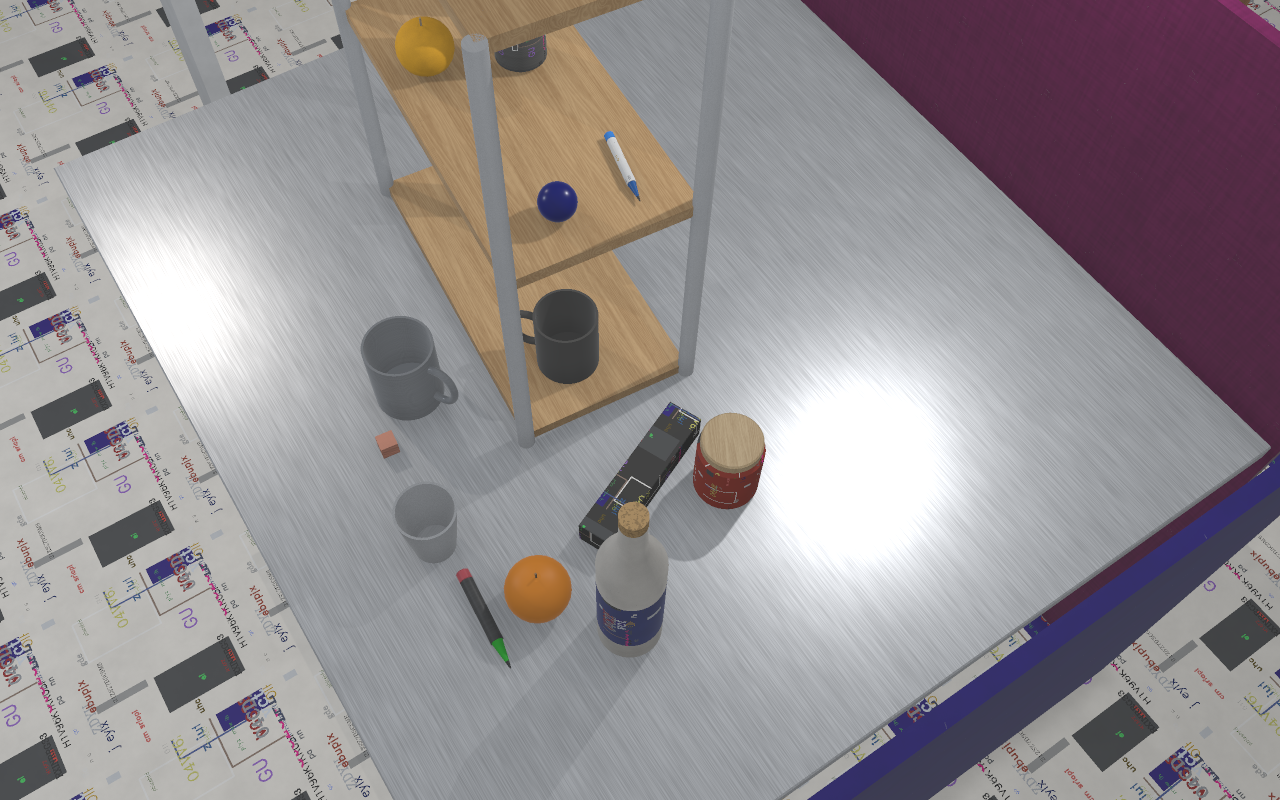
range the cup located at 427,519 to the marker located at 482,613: 14 centimeters
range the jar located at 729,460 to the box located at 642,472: 12 centimeters
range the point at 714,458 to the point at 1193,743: 128 centimeters
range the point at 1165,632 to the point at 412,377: 155 centimeters
